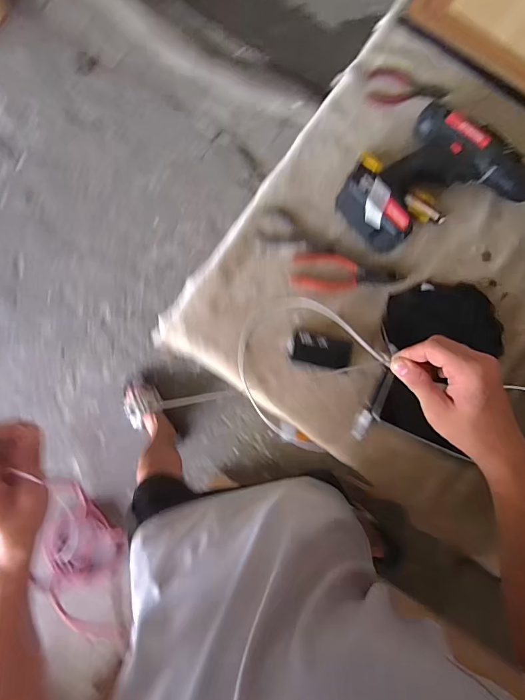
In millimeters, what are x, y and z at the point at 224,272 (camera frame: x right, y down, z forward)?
(-53, -108, 534)

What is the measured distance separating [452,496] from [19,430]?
0.520m

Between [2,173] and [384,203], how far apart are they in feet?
4.837

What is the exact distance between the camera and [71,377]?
1.317 metres

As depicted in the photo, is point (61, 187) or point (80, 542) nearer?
point (80, 542)

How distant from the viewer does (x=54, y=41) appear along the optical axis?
1400mm

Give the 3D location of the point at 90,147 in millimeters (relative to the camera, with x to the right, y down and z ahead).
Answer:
(-617, -727, 1377)

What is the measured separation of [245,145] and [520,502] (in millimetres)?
1394

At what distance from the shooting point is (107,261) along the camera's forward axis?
1335 mm

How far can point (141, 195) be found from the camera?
4.536 ft

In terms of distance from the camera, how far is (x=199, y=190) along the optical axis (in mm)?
1385

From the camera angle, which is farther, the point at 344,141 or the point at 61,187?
the point at 61,187

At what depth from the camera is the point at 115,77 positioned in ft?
4.629

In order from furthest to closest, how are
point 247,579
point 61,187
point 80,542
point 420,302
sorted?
point 61,187 → point 80,542 → point 420,302 → point 247,579

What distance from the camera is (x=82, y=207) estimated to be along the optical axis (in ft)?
4.481

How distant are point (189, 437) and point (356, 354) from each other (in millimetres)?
901

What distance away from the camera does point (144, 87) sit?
4.641ft

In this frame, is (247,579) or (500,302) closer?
(247,579)

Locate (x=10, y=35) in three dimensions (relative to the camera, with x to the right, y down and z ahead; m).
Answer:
(-0.927, -1.155, 1.408)

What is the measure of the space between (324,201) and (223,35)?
1.315 meters

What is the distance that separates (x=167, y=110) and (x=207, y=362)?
4.219 feet

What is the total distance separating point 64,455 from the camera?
1.296 m

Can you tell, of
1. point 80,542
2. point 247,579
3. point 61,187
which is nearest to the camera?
point 247,579
